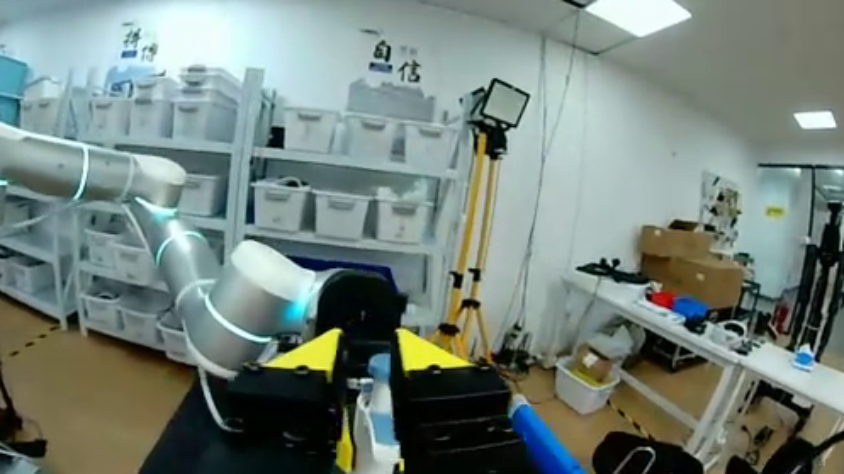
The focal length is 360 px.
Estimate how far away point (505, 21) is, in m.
2.399
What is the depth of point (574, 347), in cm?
240.4
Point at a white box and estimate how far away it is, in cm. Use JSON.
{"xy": [338, 213], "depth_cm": 179.3}
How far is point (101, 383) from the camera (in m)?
1.397
